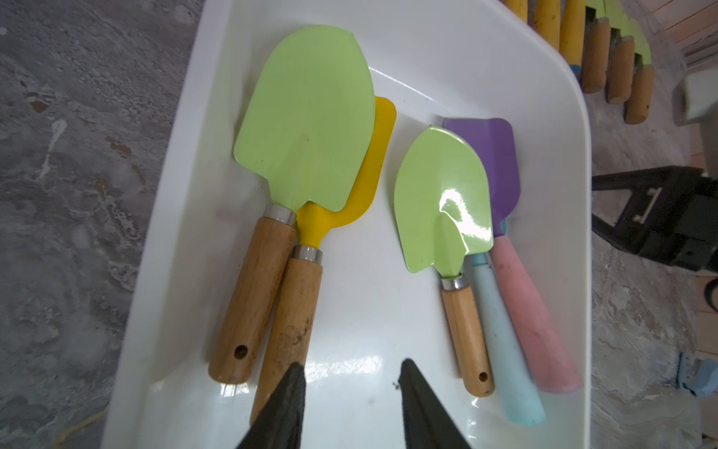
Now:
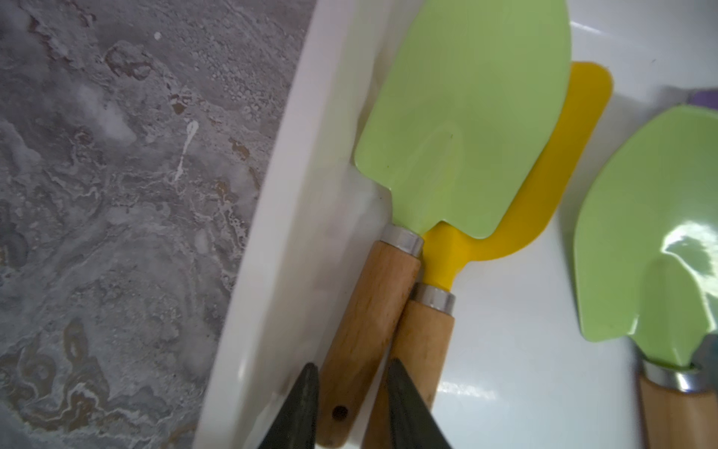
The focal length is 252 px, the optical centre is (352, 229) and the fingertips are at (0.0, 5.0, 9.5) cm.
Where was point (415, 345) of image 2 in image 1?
[294, 287]
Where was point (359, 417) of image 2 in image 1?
[257, 354]
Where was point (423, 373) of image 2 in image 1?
[301, 305]
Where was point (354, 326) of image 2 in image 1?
[247, 282]
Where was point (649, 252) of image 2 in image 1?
[434, 212]
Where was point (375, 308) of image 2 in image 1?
[262, 265]
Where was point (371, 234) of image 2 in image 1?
[255, 214]
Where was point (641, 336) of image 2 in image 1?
[437, 264]
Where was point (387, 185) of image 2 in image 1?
[263, 175]
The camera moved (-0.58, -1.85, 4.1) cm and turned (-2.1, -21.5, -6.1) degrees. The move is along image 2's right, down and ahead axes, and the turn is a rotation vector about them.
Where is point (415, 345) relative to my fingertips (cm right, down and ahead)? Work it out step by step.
Match in image 1: (294, 287)
Lens distortion: small
Without the rotation = (294, 287) rotated by (2.1, 21.5, 6.1) degrees = (385, 275)
Disparity in y = 275 - 345 = -70 px
Pixels from centre = 275 - 229 = 46 px
Depth = (focal length * move down - pixels from centre * move ahead) / disparity = (252 * (-1.85) - 46 * 4.1) / (-70) = (-466.2 - 188.6) / (-70) = -654.8 / (-70) = 9.4 cm
Right of the camera: about 2.3 cm
Down from the camera: about 4.0 cm
Offset = (right, down, depth) - fingertips = (2.3, 4.0, 9.4) - (0.0, 5.0, 9.5) = (2.3, -1.0, -0.1) cm
Would the fingertips close on that exact spot? maybe
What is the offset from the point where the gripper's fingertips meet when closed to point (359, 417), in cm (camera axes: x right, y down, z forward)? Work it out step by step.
Match in image 1: (257, 354)
Lens distortion: small
Without the rotation = (257, 354) rotated by (2.1, 21.5, 6.1) degrees = (345, 329)
Disparity in y = 329 - 417 = -88 px
Pixels from centre = 329 - 229 = 100 px
Depth = (focal length * move down - pixels from centre * move ahead) / disparity = (252 * (-1.85) - 100 * 4.1) / (-88) = (-466.2 - 410) / (-88) = -876.2 / (-88) = 10.0 cm
Right of the camera: about 0.3 cm
Down from the camera: about 7.0 cm
Offset = (right, down, depth) - fingertips = (0.3, 7.0, 10.0) - (0.0, 5.0, 9.5) = (0.3, 2.0, 0.5) cm
Would the fingertips close on that exact spot? no
